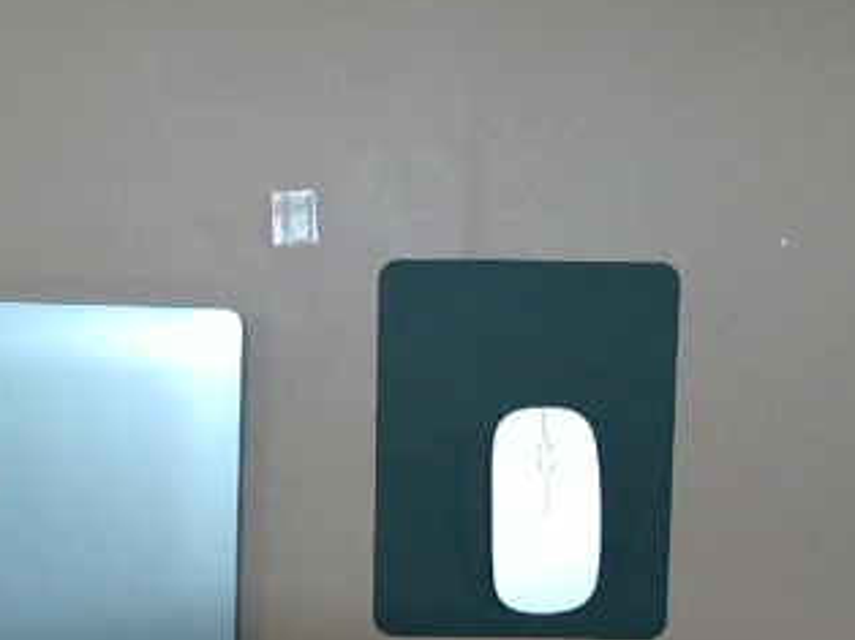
Measured across, the white mouse comes to 5.9 cm.
The distance from the camera to the small pale scrap comes out to 56.7 cm.
The maximum extent of the white mouse is roughly 11.3 cm.
The estimated depth of the white mouse from the camera is 57.1 cm.
